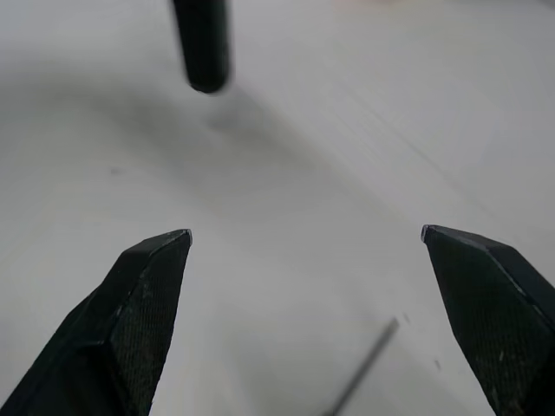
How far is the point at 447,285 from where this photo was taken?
90 mm

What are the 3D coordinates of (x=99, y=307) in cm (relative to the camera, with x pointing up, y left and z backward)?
(-1.8, 3.2, -6.2)

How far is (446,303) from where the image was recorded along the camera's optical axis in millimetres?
90

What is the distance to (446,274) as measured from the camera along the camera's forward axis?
90mm

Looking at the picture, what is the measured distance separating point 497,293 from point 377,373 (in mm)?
137

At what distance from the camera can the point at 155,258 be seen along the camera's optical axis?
0.247 ft

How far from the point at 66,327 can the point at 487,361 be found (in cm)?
8.3

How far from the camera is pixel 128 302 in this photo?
63mm

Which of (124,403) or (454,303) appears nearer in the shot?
(124,403)

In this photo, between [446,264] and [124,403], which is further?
[446,264]

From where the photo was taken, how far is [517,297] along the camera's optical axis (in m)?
0.06

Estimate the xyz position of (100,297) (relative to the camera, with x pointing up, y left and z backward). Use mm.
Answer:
(-17, 32, -64)

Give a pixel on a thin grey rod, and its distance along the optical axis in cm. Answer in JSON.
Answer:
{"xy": [364, 368], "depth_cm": 18.6}

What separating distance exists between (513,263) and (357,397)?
141 mm

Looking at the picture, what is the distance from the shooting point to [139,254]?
7.5 cm

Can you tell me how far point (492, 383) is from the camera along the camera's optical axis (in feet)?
0.23

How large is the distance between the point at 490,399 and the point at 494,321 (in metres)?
0.02
